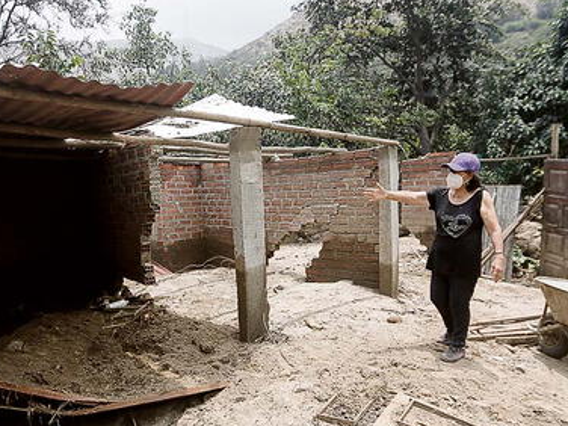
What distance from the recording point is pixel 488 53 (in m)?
13.0

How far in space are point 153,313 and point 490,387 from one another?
3.68 metres

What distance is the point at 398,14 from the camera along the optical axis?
42.5 ft

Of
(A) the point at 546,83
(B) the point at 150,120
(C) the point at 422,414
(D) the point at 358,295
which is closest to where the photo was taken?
(C) the point at 422,414

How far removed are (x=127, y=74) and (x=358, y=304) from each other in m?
14.5

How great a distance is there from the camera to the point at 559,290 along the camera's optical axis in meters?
3.84

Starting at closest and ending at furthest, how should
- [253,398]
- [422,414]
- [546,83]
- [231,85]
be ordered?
[422,414] → [253,398] → [546,83] → [231,85]

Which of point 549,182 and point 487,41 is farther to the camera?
point 487,41

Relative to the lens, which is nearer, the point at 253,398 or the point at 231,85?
the point at 253,398

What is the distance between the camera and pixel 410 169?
23.8ft

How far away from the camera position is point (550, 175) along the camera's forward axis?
23.2ft

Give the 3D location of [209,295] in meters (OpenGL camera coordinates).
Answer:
(-1.05, -1.15, -6.25)

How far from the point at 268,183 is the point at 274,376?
13.0 feet

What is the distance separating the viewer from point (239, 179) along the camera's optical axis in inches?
168

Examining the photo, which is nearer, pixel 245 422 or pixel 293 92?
pixel 245 422

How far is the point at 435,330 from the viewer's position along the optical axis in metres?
4.78

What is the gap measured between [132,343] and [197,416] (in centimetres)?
148

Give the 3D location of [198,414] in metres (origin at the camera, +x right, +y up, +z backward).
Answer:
(-0.65, -1.52, -3.35)

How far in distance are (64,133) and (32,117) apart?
0.90ft

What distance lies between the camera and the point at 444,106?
13.1 m

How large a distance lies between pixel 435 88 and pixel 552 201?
7.44 meters

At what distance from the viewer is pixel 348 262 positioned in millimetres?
6256

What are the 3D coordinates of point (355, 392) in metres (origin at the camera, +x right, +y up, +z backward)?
(0.52, -1.30, -3.25)
